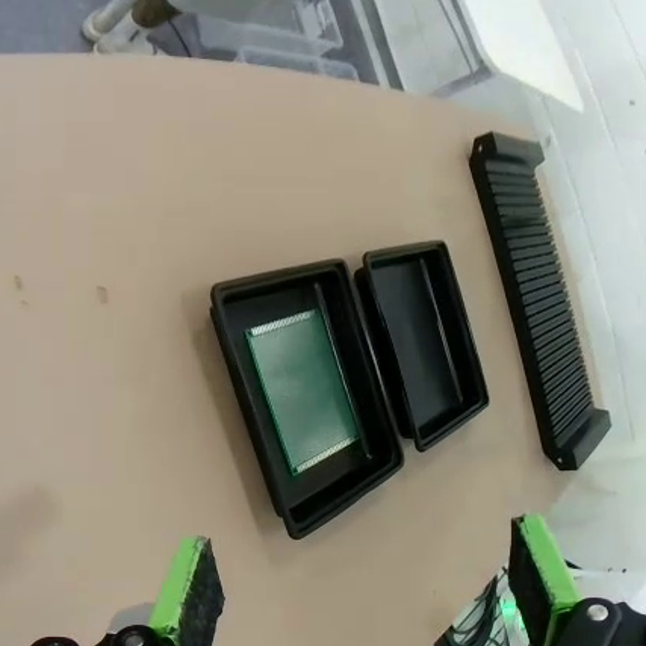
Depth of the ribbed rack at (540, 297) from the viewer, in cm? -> 76cm
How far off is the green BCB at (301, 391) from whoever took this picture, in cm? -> 43cm
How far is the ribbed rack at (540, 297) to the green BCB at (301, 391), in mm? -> 453mm
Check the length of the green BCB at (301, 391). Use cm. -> 12cm
